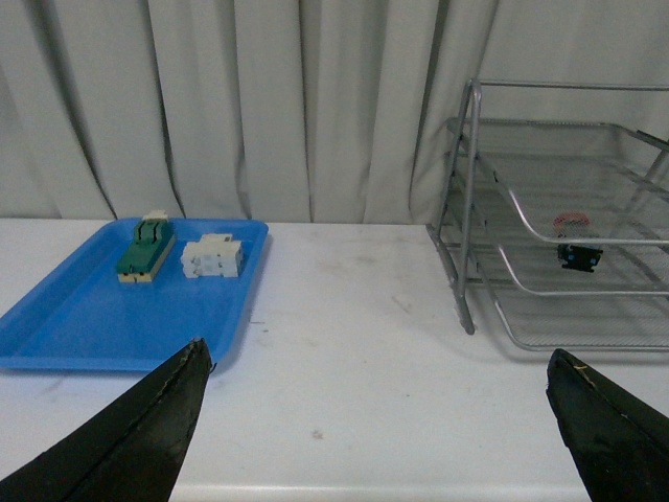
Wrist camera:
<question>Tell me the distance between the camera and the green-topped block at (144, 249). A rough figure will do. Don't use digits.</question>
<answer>Fifty-nine centimetres</answer>
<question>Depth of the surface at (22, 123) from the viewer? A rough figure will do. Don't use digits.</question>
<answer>Sixty-three centimetres</answer>
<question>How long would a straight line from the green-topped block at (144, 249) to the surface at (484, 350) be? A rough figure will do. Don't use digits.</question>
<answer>Forty-seven centimetres</answer>
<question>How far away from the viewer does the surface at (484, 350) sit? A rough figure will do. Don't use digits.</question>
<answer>Forty-seven centimetres</answer>
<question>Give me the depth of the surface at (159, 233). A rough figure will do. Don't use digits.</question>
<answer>Sixty-one centimetres</answer>
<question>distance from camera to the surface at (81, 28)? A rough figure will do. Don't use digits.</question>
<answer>Fifty-six centimetres</answer>
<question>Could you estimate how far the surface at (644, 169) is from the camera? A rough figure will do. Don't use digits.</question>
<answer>Sixty centimetres</answer>
